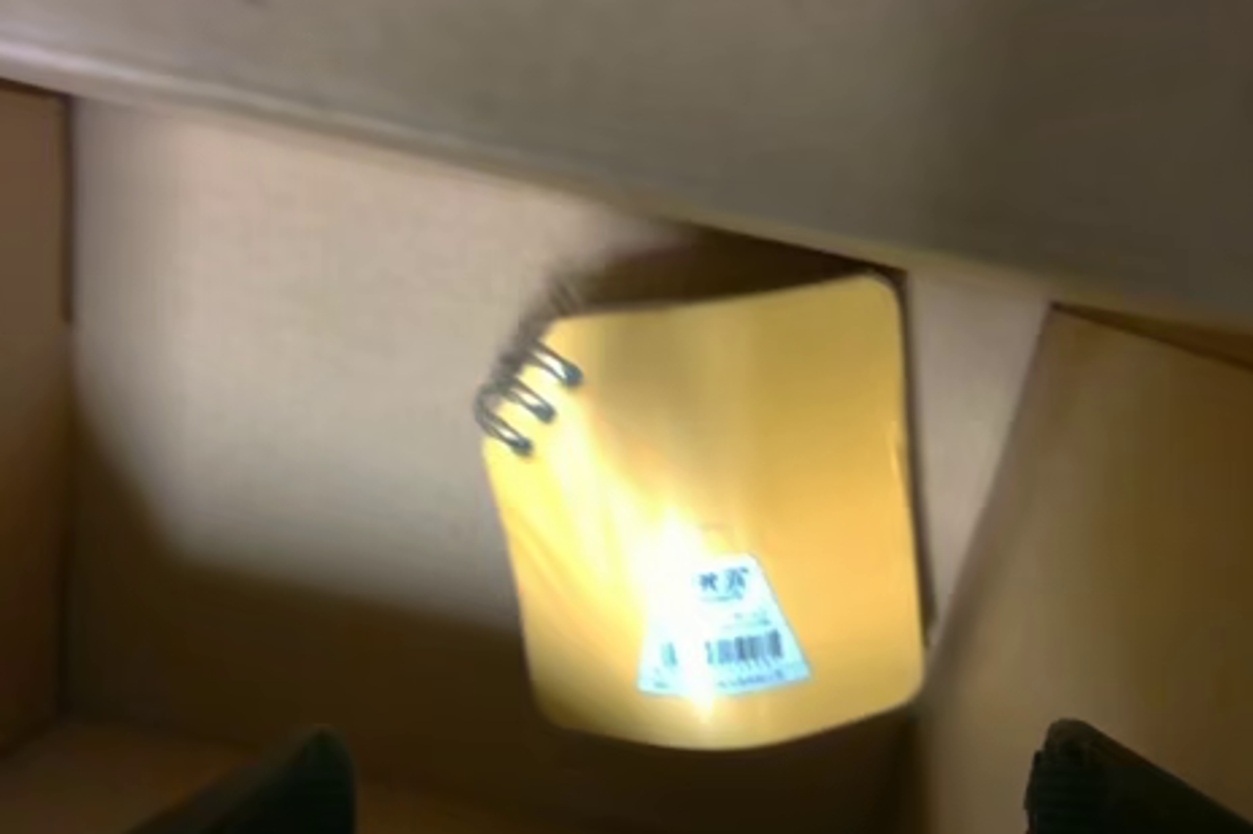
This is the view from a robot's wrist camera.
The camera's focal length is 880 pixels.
The width across the yellow spiral notepad at [695, 422] works out to 7 centimetres.
Seen from the camera, the yellow spiral notepad at [695, 422] lies at a depth of 15 centimetres.
